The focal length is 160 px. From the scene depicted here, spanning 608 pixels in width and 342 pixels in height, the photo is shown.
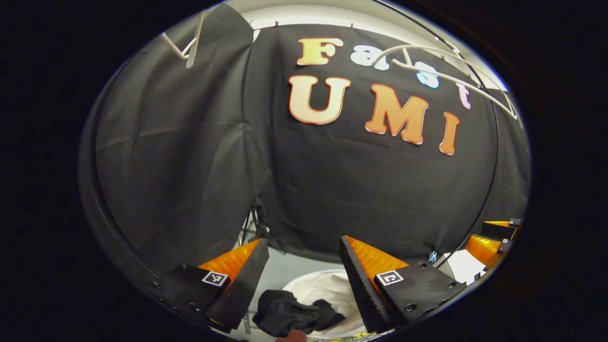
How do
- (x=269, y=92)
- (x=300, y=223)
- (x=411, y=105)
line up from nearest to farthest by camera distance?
(x=411, y=105), (x=269, y=92), (x=300, y=223)

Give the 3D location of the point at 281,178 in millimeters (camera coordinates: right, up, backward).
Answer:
(-129, -46, -928)

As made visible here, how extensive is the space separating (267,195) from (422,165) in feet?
3.25

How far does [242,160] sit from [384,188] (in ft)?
2.71

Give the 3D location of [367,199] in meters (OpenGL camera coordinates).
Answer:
(0.366, -0.177, -0.793)

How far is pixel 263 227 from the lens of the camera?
1037 mm

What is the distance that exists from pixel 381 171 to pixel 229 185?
83.2 centimetres

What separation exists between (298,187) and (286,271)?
0.81 meters

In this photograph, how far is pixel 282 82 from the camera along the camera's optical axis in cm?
69.1

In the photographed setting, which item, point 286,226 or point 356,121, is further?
point 286,226

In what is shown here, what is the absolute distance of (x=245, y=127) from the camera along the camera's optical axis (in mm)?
789

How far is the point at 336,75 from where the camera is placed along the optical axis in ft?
2.04

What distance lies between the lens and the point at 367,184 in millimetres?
761

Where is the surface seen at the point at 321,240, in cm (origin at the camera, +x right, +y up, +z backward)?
(13.6, -56.6, -100.8)

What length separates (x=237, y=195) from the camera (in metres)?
0.85

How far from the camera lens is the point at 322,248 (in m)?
1.05

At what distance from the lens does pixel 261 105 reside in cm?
75.0

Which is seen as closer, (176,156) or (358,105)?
(176,156)

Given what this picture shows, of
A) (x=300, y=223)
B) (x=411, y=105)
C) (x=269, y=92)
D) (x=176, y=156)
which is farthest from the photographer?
(x=300, y=223)

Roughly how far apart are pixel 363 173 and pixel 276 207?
25.25 inches

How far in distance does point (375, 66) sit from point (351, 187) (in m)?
0.80

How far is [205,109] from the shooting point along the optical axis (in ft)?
1.70
